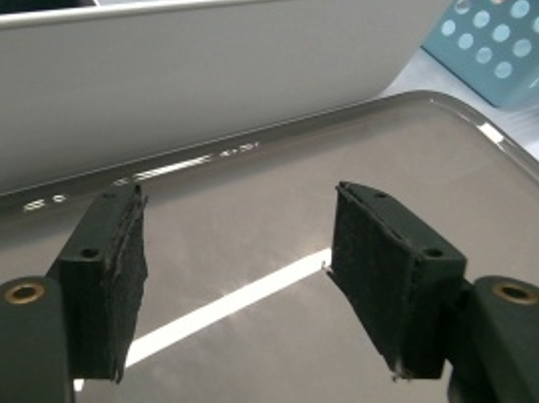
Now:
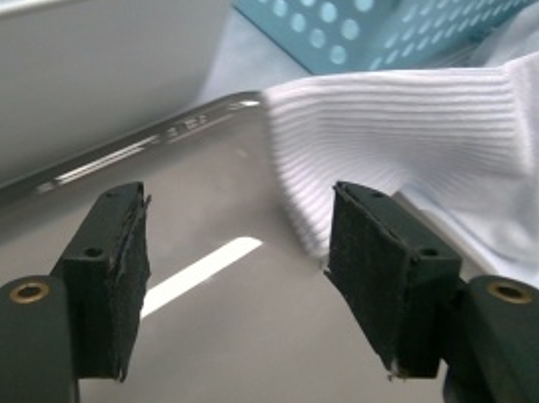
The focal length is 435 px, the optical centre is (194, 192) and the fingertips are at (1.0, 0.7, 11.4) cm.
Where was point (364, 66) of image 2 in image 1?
[526, 82]
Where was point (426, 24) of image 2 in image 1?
out of view
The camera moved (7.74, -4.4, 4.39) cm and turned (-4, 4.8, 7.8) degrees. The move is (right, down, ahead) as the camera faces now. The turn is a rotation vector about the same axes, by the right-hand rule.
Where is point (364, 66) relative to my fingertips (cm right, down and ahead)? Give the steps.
Match in image 1: (526, 82)
Lens distortion: small
Without the rotation = (526, 82) rotated by (4, -4.8, -7.8) degrees = (460, 16)
Shift in x = 460 - 364 = 96 px
Pixels from centre = 460 - 194 = 266 px
Depth = (focal length · move right - pixels from centre · move ahead) / shift = (435 · 7.74 - 266 · 4.39) / 96 = (3366.9 - 1167.74) / 96 = 2199.16 / 96 = 22.9 cm
Right of the camera = (x - centre x) · depth / focal length = (364 - 194) · 22.9 / 435 = 8.9 cm
Down from the camera = (y - centre y) · depth / focal length = (66 - 192) · 22.9 / 435 = -6.6 cm
Offset = (right, down, depth) - fingertips = (8.9, -6.6, 22.9) - (1.0, 0.7, 11.4) = (7.9, -7.3, 11.5) cm
Would closing now pinch that exact spot? no
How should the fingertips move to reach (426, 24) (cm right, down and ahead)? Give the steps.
Match in image 1: out of view, so can't triangulate
Depth ≈ 22.5 cm
Right of the camera = (x - centre x) · depth / focal length = (426 - 194) · 22.5 / 435 = 12.0 cm
Down from the camera = (y - centre y) · depth / focal length = (24 - 192) · 22.5 / 435 = -8.7 cm
Offset = (right, down, depth) - fingertips = (12.0, -8.7, 22.5) - (1.0, 0.7, 11.4) = (11.0, -9.4, 11.1) cm
Would closing now pinch that exact spot? no
